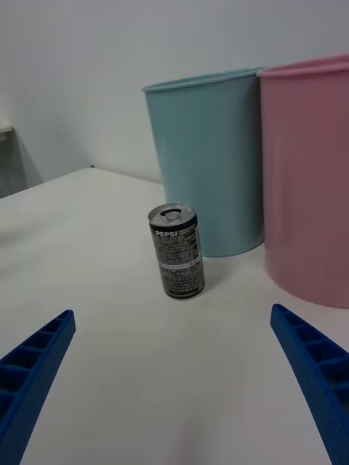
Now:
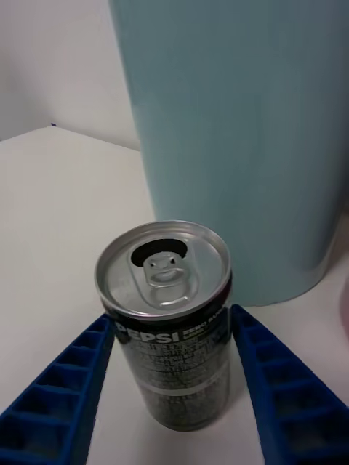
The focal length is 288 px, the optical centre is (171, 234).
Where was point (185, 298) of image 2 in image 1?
[180, 222]
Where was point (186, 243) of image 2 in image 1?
[180, 209]
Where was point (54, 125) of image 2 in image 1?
[92, 166]
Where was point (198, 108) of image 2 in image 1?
[186, 160]
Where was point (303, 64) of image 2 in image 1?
[222, 145]
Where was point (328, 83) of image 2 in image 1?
[233, 151]
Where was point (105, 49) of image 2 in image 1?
[135, 119]
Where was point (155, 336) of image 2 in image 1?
[169, 233]
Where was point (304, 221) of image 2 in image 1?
[237, 207]
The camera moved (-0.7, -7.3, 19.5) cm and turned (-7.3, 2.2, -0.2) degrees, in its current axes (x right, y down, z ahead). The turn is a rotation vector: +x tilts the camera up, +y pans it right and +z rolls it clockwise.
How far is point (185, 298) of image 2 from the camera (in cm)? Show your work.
Match in image 1: (180, 222)
Lens distortion: small
Corrected for the turn = (180, 222) rotated by (7.3, -2.2, 0.2) degrees = (169, 185)
Parallax in y = 185 - 298 = -113 px
Pixels from centre = 185 - 234 = -49 px
Depth = (focal length · move down - pixels from centre · move ahead) / parallax = (288 · (-7.3) - (-49) · 19.5) / (-113) = (-2102.4 - (-955.5)) / (-113) = -1146.9 / (-113) = 10.1 cm
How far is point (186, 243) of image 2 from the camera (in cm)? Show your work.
Match in image 1: (180, 209)
Lens distortion: small
Corrected for the turn = (180, 209) rotated by (7.3, -2.2, 0.2) degrees = (169, 171)
Parallax in y = 171 - 243 = -72 px
Pixels from centre = 171 - 234 = -63 px
Depth = (focal length · move down - pixels from centre · move ahead) / parallax = (288 · (-7.3) - (-63) · 19.5) / (-72) = (-2102.4 - (-1228.5)) / (-72) = -873.9 / (-72) = 12.1 cm
